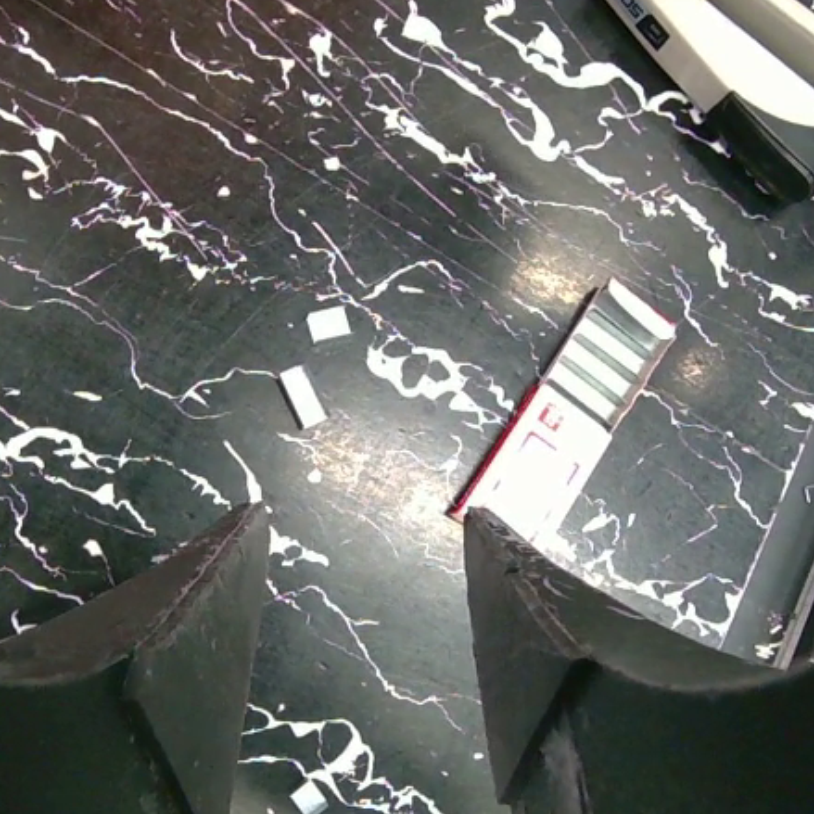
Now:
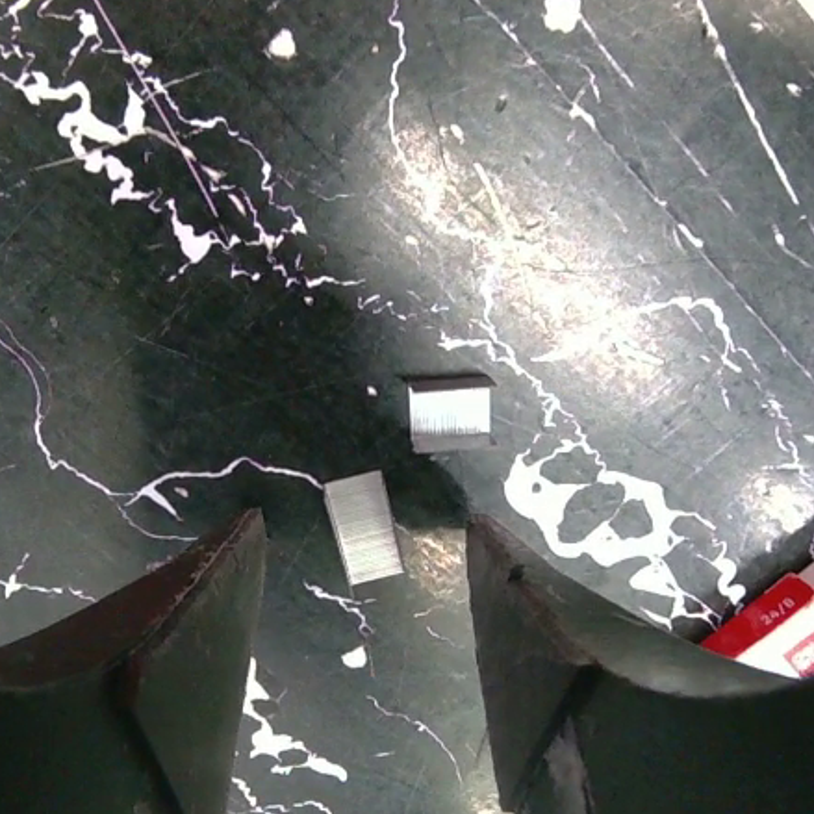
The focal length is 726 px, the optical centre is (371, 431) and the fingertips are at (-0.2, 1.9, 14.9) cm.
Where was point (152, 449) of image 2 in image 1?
[190, 371]
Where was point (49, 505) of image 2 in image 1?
[140, 409]
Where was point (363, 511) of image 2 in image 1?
[300, 389]
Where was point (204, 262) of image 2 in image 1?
[204, 279]
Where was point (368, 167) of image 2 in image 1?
[266, 230]
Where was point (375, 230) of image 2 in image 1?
[277, 255]
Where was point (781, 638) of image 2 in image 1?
[533, 411]
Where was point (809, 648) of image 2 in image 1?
[549, 413]
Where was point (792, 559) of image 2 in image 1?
[529, 379]
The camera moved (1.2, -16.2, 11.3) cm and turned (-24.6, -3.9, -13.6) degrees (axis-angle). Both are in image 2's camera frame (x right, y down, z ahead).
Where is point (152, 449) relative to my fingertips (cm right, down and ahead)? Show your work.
Match in image 1: (190, 371)
Lens distortion: small
Corrected for the turn = (190, 371) rotated by (24.6, 3.9, 13.6) degrees = (281, -14)
Shift in y = -14 − 449 = -463 px
Pixels from centre = -14 − 431 = -445 px
Depth = (focal length × move down − pixels from centre × move ahead) / shift = (726 × (-16.2) − (-445) × 11.3) / (-463) = (-11761.2 − (-5028.5)) / (-463) = -6732.7 / (-463) = 14.5 cm
Right of the camera = (x − centre x) × depth / focal length = (152 − 371) × 14.5 / 726 = -4.4 cm
Down from the camera = (y − centre y) × depth / focal length = (449 − 431) × 14.5 / 726 = 0.4 cm
From the fingertips = (right, down, depth) − fingertips = (-4.4, 0.4, 14.5) − (-0.2, 1.9, 14.9) = (-4.2, -1.5, -0.4) cm
Between the fingers? maybe
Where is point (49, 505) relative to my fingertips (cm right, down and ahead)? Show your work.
Match in image 1: (140, 409)
Lens distortion: small
Corrected for the turn = (140, 409) rotated by (24.6, 3.9, 13.6) degrees = (220, 21)
Shift in y = 21 − 505 = -484 px
Pixels from centre = 21 − 431 = -410 px
Depth = (focal length × move down − pixels from centre × move ahead) / shift = (726 × (-16.2) − (-410) × 11.3) / (-484) = (-11761.2 − (-4633)) / (-484) = -7128.2 / (-484) = 14.7 cm
Right of the camera = (x − centre x) × depth / focal length = (49 − 371) × 14.7 / 726 = -6.5 cm
Down from the camera = (y − centre y) × depth / focal length = (505 − 431) × 14.7 / 726 = 1.5 cm
From the fingertips = (right, down, depth) − fingertips = (-6.5, 1.5, 14.7) − (-0.2, 1.9, 14.9) = (-6.3, -0.4, -0.2) cm
Between the fingers? no
